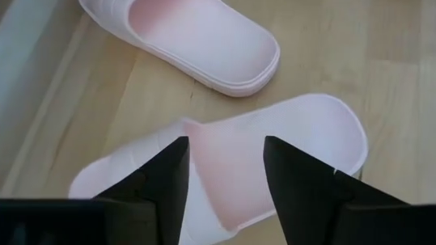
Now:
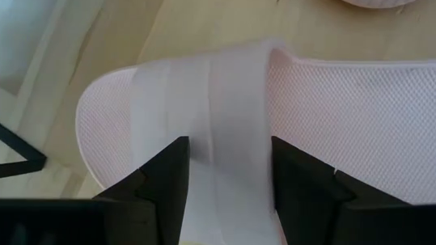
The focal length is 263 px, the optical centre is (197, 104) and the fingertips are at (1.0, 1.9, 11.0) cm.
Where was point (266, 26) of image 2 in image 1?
[186, 112]
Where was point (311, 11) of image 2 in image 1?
[210, 101]
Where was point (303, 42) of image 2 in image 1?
[209, 118]
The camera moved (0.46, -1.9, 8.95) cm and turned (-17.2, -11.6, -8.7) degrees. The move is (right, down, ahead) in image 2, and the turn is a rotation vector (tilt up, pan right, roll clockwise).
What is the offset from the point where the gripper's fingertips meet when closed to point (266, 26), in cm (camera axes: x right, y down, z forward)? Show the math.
Same point in image 1: (186, 112)
Lens distortion: small, but there's too little parallax to triangulate reliably
Depth by eye ≈ 15.9 cm
Right of the camera = (x - centre x) * depth / focal length = (266 - 197) * 15.9 / 263 = 4.2 cm
Down from the camera = (y - centre y) * depth / focal length = (26 - 104) * 15.9 / 263 = -4.7 cm
Offset = (right, down, depth) - fingertips = (4.2, -4.7, 15.9) - (1.0, 1.9, 11.0) = (3.2, -6.6, 4.9) cm
Between the fingers? no
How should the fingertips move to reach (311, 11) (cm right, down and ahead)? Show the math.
Same point in image 1: (210, 101)
Lens distortion: small
Without the rotation = (210, 101) rotated by (17.2, 11.6, 8.7) degrees = (274, 24)
Parallax in x = 274 - 311 = -37 px
Pixels from centre = 274 - 197 = 77 px
Depth = (focal length * move right - pixels from centre * move ahead) / parallax = (263 * 0.46 - 77 * 8.95) / (-37) = (120.98 - 689.15) / (-37) = -568.17 / (-37) = 15.4 cm
Right of the camera = (x - centre x) * depth / focal length = (311 - 197) * 15.4 / 263 = 6.7 cm
Down from the camera = (y - centre y) * depth / focal length = (11 - 104) * 15.4 / 263 = -5.4 cm
Offset = (right, down, depth) - fingertips = (6.7, -5.4, 15.4) - (1.0, 1.9, 11.0) = (5.7, -7.3, 4.4) cm
Between the fingers? no
